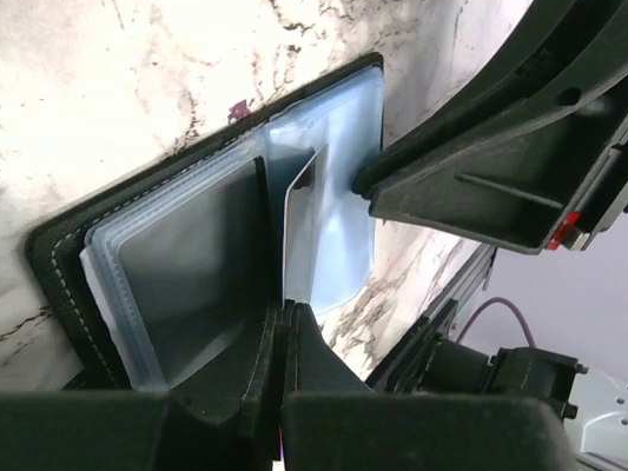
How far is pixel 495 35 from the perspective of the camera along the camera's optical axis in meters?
0.36

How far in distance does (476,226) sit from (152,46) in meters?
0.15

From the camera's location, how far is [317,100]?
16.1 cm

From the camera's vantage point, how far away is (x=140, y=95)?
0.11 m

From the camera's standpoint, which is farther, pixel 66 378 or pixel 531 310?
pixel 531 310

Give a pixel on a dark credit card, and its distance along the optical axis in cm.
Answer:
[191, 273], 12.7 cm

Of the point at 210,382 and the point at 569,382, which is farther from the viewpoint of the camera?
the point at 569,382

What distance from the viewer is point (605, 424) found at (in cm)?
38.3

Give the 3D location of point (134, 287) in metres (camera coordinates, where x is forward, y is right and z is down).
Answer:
(0.111, -0.043, 0.013)

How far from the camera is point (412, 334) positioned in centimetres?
44.9

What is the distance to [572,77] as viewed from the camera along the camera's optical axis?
170 mm

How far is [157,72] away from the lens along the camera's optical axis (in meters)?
0.11

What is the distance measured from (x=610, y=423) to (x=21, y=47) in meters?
0.47

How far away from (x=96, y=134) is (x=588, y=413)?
1.453ft

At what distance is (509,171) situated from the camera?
0.614 ft

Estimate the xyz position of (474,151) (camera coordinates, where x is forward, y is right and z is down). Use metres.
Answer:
(0.175, 0.060, -0.031)

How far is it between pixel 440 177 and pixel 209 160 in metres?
0.10

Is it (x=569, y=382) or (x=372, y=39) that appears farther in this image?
(x=569, y=382)
